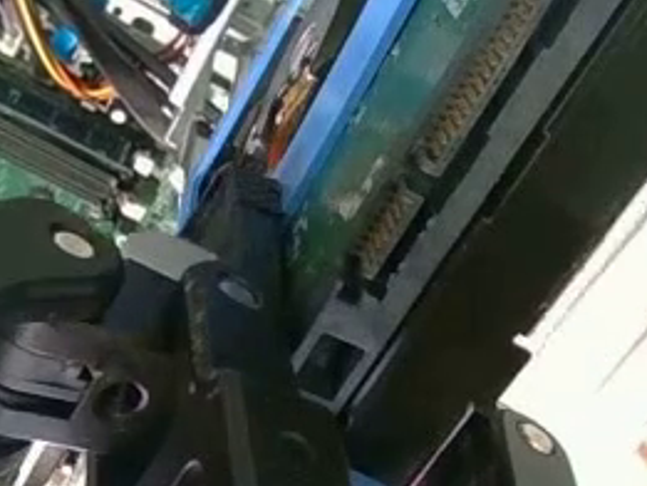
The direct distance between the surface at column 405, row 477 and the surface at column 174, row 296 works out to 4 cm.
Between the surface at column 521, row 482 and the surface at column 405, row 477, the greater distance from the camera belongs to the surface at column 405, row 477.
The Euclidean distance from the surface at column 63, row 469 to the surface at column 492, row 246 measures 40 cm.
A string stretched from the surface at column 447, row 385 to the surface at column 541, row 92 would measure 4 cm.
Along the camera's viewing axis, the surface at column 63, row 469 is 47 cm out.
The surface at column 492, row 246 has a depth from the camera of 12 cm.
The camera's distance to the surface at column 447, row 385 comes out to 13 cm.
